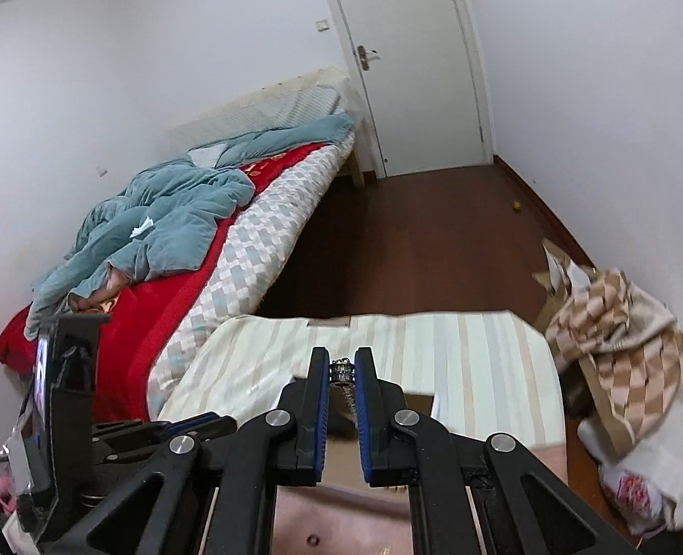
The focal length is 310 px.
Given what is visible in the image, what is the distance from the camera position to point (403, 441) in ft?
0.239

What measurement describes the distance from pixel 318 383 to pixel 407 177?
7.595 ft

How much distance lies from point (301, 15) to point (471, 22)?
118.2 centimetres

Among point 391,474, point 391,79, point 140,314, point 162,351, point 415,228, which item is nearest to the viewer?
point 391,474

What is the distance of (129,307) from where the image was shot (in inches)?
25.23

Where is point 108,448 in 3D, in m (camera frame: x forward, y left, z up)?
(0.100, 0.110, -0.081)

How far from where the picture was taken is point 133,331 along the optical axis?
54.6 cm

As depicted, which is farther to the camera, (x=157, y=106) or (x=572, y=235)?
(x=157, y=106)

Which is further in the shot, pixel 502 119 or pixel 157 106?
pixel 157 106

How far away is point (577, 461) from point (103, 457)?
88.3 centimetres

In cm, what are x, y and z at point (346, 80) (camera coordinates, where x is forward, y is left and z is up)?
(180.4, -3.6, 131.8)

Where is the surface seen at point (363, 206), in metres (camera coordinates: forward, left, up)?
(1.992, -0.140, 0.461)

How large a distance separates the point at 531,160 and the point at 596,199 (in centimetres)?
69.4

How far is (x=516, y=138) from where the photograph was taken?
1.516m

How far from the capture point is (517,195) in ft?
5.335

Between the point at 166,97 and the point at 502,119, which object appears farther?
the point at 166,97

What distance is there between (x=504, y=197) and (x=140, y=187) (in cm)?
189.7

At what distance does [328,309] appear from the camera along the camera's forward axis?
126.5 cm

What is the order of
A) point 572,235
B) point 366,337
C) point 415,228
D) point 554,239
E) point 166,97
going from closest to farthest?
point 366,337 → point 572,235 → point 554,239 → point 415,228 → point 166,97

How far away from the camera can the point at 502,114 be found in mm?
1637

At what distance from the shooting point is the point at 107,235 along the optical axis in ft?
2.871

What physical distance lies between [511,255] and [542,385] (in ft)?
3.488

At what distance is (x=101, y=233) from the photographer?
0.875 meters
